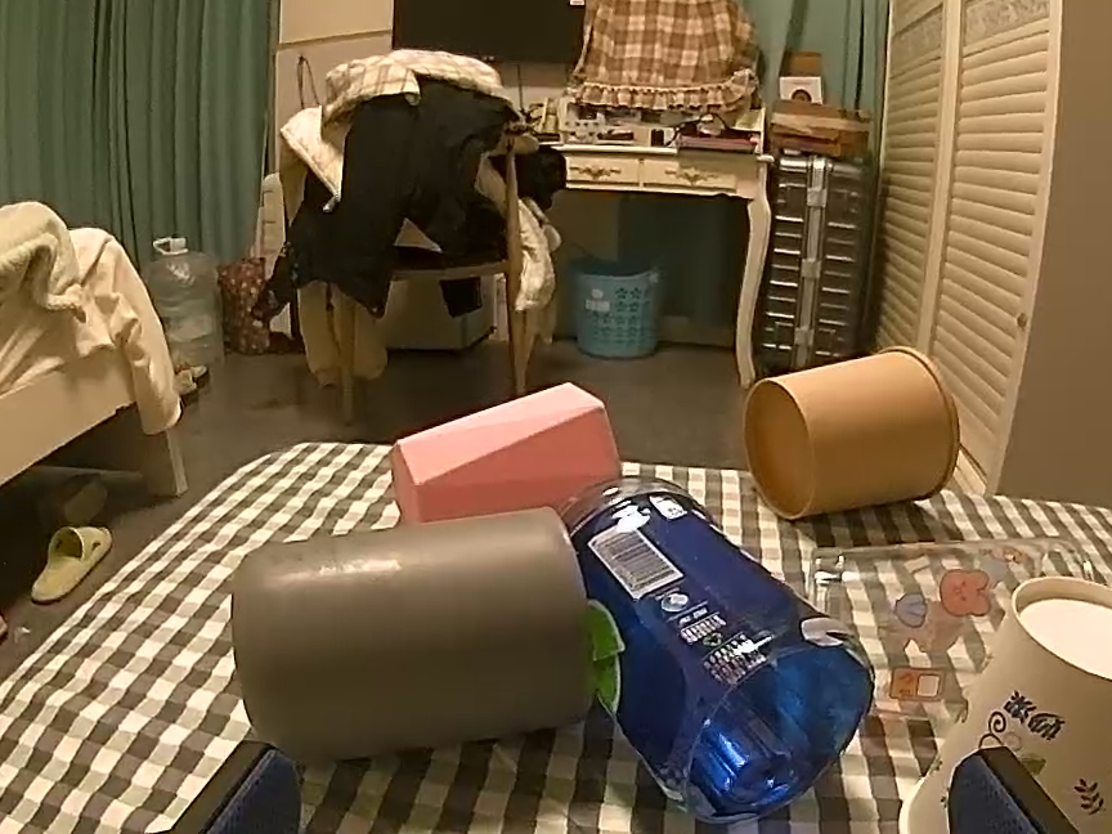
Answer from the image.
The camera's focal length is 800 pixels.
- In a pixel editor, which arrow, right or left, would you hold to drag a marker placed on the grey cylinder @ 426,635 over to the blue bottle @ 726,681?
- Right.
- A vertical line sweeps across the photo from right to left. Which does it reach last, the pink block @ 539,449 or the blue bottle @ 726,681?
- The pink block.
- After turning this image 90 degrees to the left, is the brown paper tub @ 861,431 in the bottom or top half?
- Top.
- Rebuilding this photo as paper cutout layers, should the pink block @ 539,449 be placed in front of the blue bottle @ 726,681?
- No.
